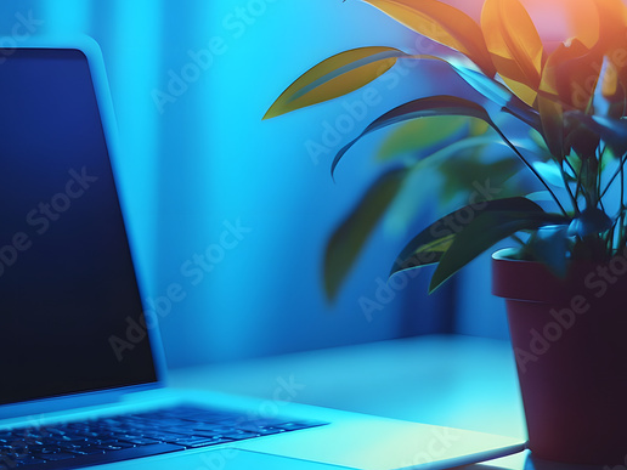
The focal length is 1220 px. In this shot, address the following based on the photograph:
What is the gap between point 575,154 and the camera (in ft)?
2.90

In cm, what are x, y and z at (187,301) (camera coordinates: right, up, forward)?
(-14, -7, 132)

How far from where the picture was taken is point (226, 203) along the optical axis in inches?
53.4

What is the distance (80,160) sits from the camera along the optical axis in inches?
40.6

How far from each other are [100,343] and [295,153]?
501 millimetres

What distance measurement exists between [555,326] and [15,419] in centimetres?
41

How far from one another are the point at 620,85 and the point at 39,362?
485 millimetres

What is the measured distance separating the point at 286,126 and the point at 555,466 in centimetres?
68

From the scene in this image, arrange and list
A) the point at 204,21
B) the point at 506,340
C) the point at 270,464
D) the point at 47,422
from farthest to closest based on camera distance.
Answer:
the point at 506,340 → the point at 204,21 → the point at 47,422 → the point at 270,464

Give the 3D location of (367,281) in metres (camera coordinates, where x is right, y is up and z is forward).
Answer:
(0.07, -0.06, 1.53)

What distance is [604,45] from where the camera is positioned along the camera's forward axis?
2.73ft

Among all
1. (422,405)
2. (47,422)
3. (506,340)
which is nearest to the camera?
(47,422)

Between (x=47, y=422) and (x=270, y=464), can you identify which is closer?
(x=270, y=464)

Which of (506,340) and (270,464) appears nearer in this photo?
(270,464)

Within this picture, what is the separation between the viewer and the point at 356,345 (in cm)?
152

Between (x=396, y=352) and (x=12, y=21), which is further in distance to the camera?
(x=396, y=352)

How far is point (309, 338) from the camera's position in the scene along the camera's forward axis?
146cm

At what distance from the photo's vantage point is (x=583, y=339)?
2.74 ft

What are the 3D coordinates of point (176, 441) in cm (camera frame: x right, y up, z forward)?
(-9, -14, 82)

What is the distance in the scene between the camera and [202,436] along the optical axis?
0.83 m

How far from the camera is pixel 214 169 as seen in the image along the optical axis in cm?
134

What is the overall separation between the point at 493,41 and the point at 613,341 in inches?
9.2

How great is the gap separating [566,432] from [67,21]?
64 cm
